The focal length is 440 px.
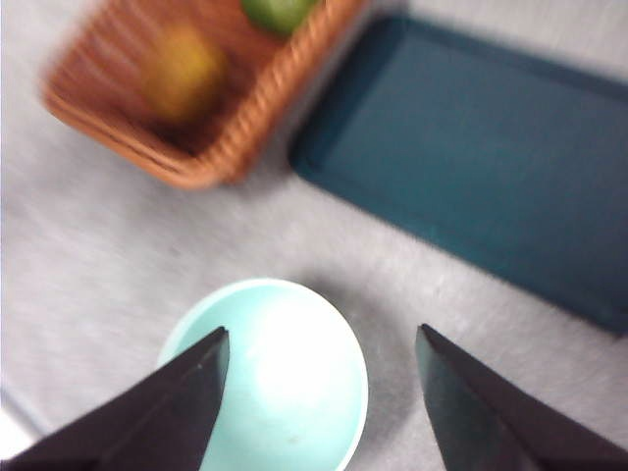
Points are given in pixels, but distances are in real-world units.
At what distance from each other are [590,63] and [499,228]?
143 millimetres

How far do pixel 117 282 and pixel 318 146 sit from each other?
18.8 centimetres

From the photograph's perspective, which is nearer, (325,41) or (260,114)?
(260,114)

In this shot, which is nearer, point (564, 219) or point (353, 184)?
point (564, 219)

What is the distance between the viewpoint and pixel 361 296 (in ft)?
0.978

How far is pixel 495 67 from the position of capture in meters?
0.329

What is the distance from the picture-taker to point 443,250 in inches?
11.61

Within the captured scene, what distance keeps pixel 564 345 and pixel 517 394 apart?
0.687ft

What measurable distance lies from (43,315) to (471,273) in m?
0.323

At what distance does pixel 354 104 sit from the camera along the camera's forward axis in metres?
0.347

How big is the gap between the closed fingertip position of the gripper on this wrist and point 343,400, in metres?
0.164

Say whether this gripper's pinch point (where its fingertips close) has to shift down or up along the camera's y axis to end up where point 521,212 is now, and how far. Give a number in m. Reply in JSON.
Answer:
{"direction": "up", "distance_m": 0.044}

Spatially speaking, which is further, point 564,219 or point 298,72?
point 298,72

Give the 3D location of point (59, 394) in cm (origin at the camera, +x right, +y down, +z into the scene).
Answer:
(-19.0, 11.7, 32.2)

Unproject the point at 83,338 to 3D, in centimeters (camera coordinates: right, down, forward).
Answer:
(-17.8, 7.8, 33.3)

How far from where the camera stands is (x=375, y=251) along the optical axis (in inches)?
12.07

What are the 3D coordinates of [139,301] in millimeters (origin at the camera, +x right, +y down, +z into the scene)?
(-137, 51, 334)

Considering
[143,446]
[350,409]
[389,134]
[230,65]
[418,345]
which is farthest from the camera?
[230,65]

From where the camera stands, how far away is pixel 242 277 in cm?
32.3

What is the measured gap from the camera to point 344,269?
30.7 centimetres

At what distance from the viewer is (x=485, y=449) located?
82mm

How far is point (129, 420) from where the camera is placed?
0.253 feet

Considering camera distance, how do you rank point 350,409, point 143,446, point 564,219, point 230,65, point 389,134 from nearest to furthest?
point 143,446 < point 350,409 < point 564,219 < point 389,134 < point 230,65

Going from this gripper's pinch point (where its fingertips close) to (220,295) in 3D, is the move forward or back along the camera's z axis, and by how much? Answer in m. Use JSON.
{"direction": "forward", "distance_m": 0.130}

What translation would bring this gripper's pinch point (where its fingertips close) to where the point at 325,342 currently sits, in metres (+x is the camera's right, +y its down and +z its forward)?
(0.001, 0.042, 0.169)

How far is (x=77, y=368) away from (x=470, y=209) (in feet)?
0.996
